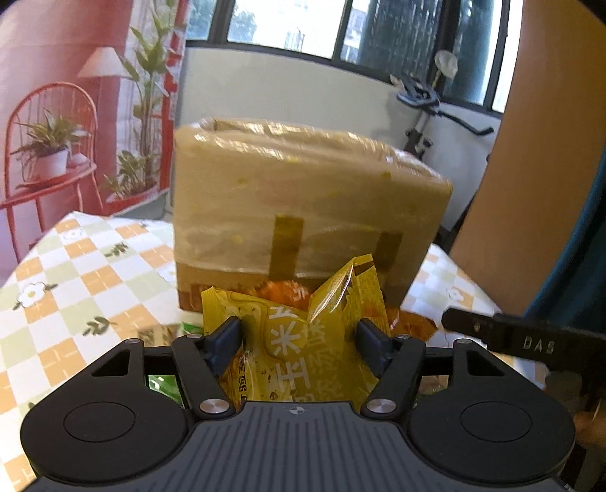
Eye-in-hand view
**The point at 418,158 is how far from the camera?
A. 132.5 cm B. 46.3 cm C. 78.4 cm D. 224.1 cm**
A

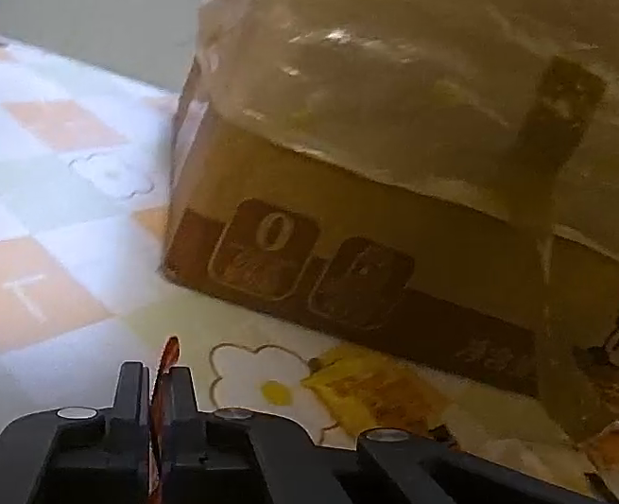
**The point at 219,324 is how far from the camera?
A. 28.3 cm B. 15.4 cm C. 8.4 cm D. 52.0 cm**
A

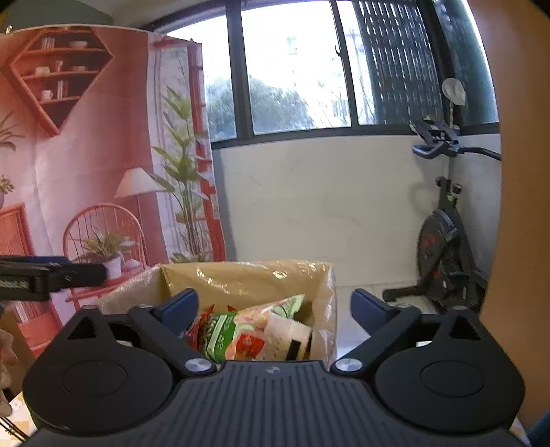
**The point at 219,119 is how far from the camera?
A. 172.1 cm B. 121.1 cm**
A

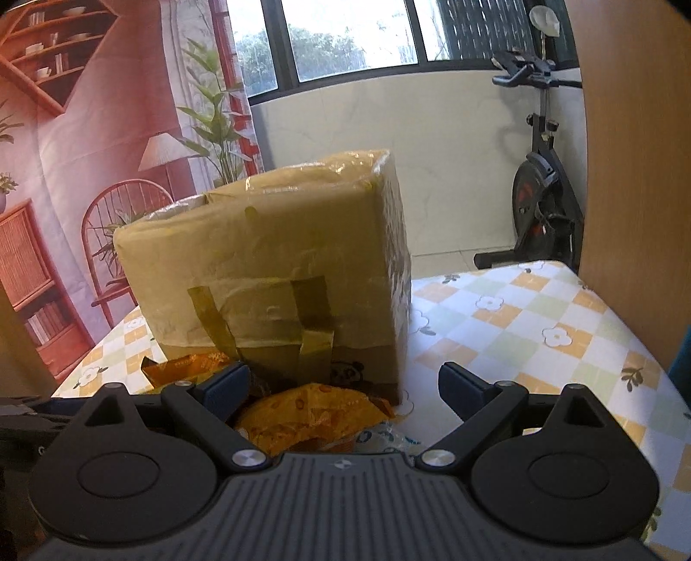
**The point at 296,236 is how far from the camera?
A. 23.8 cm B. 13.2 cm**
A

